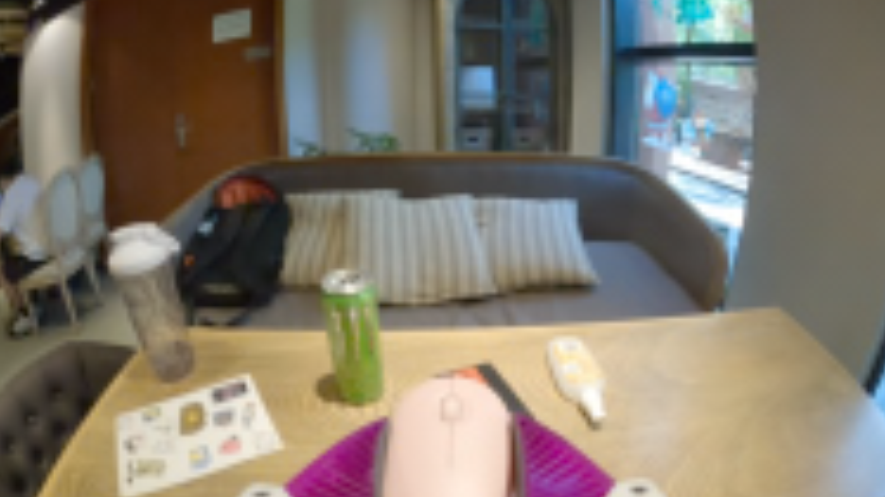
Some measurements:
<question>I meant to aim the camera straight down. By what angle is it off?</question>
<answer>Approx. 68°.</answer>
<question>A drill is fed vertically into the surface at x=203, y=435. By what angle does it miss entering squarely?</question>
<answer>Approx. 1°.</answer>
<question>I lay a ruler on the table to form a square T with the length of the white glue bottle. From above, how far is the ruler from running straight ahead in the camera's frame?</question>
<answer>Approx. 79°.</answer>
